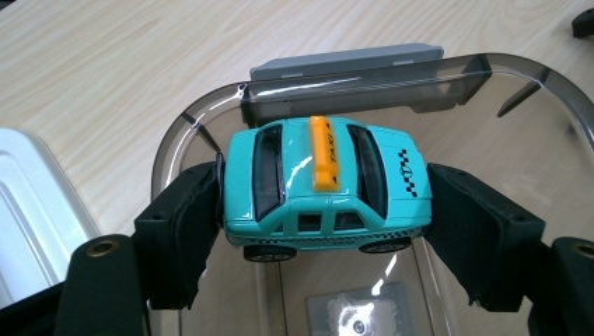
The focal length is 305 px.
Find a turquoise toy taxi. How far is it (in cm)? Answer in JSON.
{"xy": [322, 187], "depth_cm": 7.7}
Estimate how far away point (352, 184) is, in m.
0.080
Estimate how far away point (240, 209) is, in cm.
8.1
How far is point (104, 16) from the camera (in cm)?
28.6
